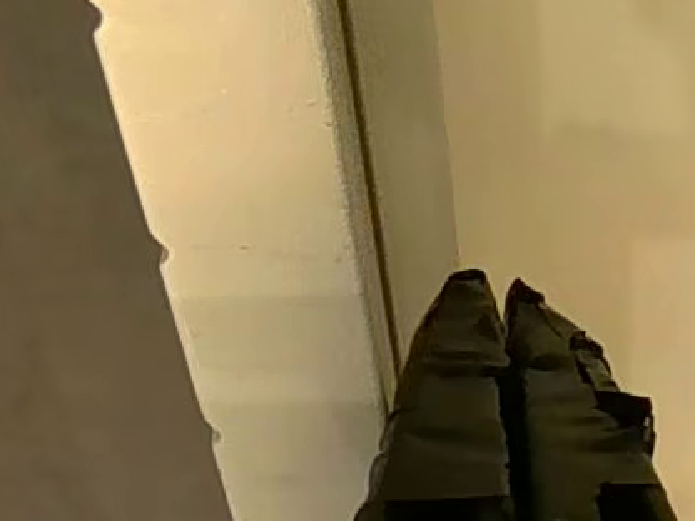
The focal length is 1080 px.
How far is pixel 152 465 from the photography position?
24.93 inches

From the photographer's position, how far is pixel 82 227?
556 mm

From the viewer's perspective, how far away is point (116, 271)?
572mm

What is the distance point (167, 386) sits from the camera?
2.002 feet

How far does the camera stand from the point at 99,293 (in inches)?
22.64
